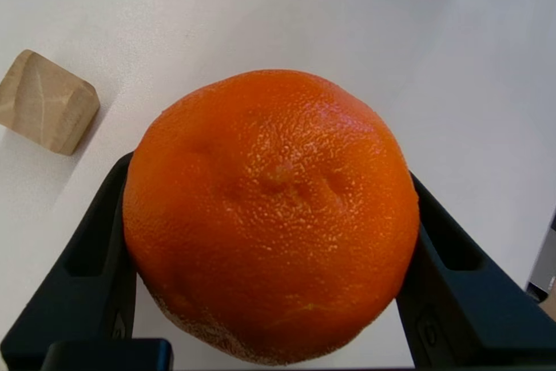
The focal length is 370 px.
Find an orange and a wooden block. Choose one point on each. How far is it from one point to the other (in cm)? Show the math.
Orange: pixel (269, 217), depth ≈ 6.7 cm
Wooden block: pixel (42, 102), depth ≈ 11.5 cm
Gap across the image ≈ 7.3 cm
Depth gap = 11.5 - 6.7 = 4.8 cm
Straight-line distance = sqrt(gap across the image^2 + depth gap^2) = sqrt(7.3^2 + 4.8^2) = 8.7 cm
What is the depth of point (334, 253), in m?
0.066
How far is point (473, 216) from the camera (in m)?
0.193
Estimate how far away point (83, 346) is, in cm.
5.9
